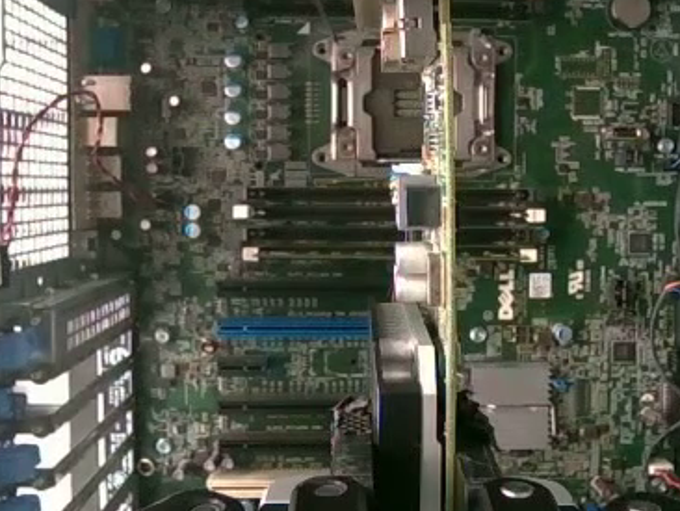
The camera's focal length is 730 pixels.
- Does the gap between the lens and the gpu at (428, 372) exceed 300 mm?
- no
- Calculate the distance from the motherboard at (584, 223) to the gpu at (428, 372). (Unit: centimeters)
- Somewhere around 27.4 cm.
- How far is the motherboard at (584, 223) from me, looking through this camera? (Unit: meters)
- That's 0.379 m.
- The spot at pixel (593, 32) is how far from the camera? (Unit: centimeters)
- The depth is 37.0 cm.
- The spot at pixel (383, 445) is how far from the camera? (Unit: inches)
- Around 5.1 in.
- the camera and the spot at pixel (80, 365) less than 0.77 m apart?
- yes
